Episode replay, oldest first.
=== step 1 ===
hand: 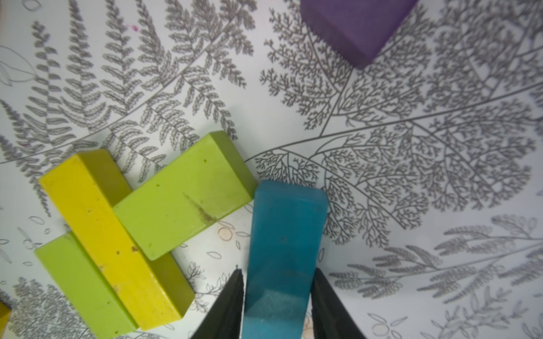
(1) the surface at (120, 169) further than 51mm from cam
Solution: yes
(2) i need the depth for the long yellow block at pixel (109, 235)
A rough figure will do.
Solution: roughly 92mm
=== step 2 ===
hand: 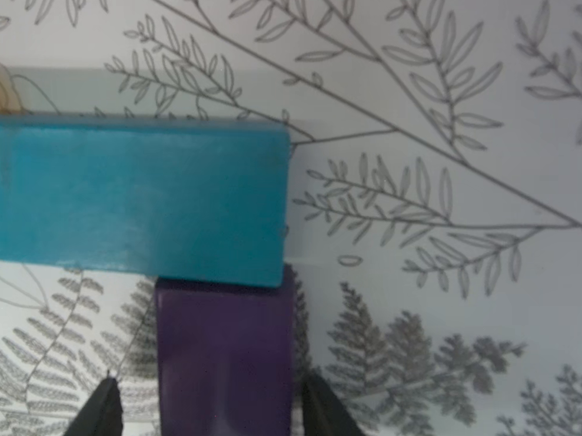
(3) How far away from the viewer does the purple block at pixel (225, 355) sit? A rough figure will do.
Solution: roughly 83mm
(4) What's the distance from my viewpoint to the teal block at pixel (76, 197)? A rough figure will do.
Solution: roughly 73mm
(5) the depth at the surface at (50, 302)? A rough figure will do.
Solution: roughly 95mm
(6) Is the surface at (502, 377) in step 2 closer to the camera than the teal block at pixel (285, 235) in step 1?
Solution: no
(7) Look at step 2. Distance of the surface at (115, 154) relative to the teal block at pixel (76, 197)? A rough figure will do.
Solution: roughly 12mm
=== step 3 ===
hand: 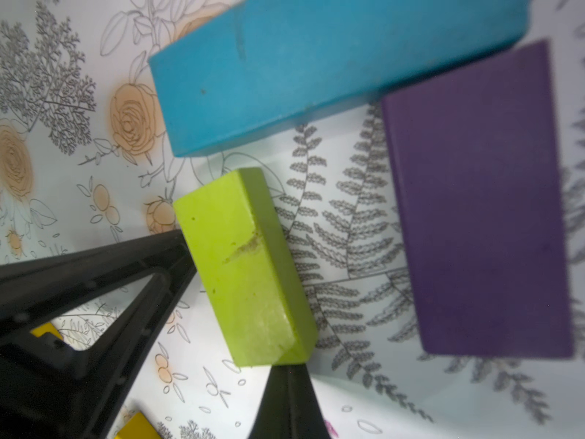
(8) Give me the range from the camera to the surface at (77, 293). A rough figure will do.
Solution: roughly 74mm
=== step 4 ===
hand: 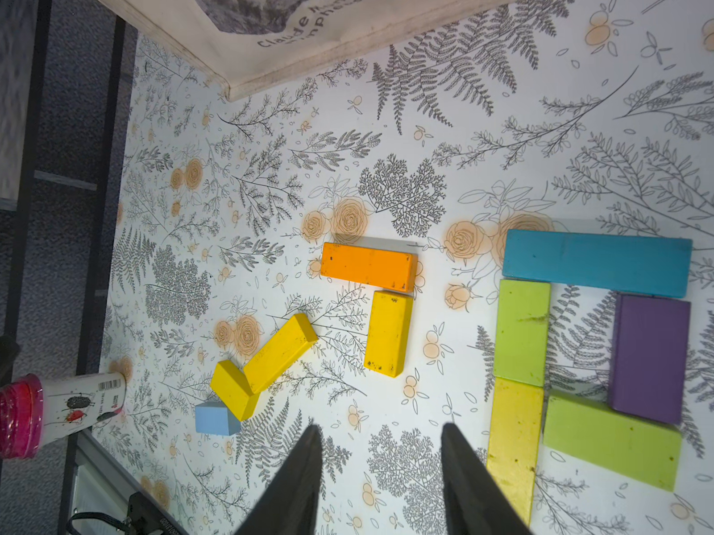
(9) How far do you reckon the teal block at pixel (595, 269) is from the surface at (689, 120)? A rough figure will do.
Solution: roughly 93mm
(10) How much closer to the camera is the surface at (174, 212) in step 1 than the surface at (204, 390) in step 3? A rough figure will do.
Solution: 36mm
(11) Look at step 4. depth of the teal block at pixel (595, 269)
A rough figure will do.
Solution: roughly 165mm
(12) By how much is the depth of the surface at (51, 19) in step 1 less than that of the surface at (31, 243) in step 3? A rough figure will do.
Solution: 66mm
